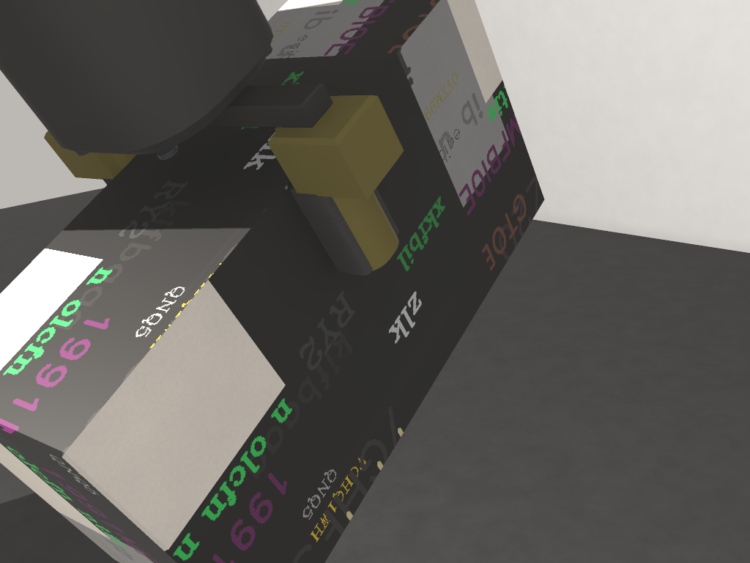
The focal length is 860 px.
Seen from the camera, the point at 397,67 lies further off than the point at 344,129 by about 4.8cm.
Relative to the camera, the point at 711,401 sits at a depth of 190.9cm.
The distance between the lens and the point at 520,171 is 28.8cm.
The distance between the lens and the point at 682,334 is 224.6cm.
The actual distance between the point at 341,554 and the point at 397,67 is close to 144.2cm.
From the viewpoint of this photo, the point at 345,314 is 22.7cm away.
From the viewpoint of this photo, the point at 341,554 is 156.1cm away.
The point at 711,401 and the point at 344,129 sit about 190.6cm from each other.
